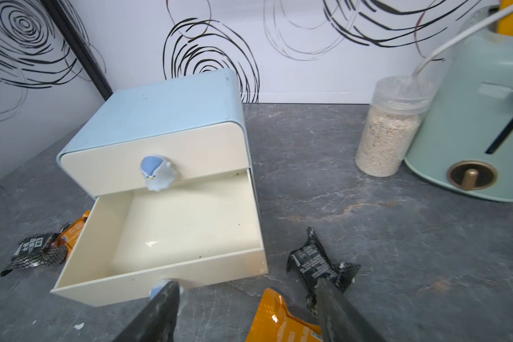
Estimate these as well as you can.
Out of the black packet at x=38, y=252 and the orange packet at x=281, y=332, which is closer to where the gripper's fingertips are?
The orange packet.

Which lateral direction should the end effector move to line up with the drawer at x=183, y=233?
Left.

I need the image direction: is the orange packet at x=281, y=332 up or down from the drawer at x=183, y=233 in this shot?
Down.

